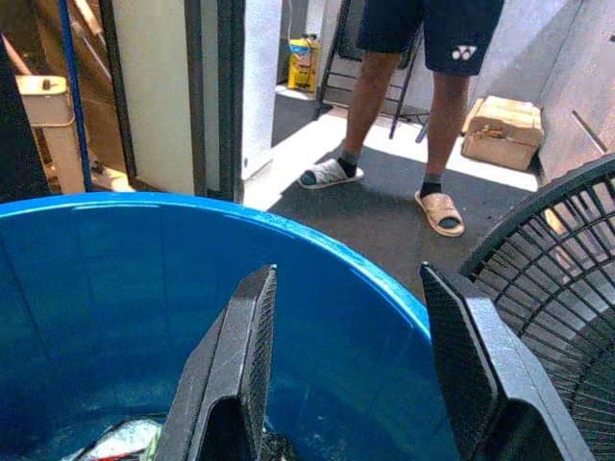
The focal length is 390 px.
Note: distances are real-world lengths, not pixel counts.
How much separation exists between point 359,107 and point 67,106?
84.8 centimetres

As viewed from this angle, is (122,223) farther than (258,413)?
Yes

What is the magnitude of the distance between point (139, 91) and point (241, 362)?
1102mm

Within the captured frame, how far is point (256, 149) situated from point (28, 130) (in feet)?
2.968

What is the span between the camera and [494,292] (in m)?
0.229

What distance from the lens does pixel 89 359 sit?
0.905 ft

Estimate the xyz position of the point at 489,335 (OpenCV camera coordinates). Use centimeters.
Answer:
(3.6, 2.2, 7.7)

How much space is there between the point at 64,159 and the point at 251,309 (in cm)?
125.6

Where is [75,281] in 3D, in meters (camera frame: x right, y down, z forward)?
(-0.143, 0.035, 0.241)

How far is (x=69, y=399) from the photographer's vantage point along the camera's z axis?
0.284 m

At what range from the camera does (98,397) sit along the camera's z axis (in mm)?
297

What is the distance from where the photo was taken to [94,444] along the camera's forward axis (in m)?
0.302

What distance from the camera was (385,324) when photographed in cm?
20.1

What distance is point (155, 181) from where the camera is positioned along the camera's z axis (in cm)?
114.6

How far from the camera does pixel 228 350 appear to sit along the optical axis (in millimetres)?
76

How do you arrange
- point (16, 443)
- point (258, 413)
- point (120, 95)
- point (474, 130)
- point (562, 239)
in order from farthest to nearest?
1. point (474, 130)
2. point (120, 95)
3. point (16, 443)
4. point (562, 239)
5. point (258, 413)

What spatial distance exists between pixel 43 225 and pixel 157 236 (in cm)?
5.9

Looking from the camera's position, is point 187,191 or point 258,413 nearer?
point 258,413

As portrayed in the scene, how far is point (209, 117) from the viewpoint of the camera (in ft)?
3.372

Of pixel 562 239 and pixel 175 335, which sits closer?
pixel 562 239

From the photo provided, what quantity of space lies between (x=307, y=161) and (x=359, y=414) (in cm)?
135.1

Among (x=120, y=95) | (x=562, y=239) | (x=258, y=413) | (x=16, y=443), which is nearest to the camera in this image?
(x=258, y=413)

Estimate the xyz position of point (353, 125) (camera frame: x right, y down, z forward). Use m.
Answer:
(0.155, -0.336, 1.303)
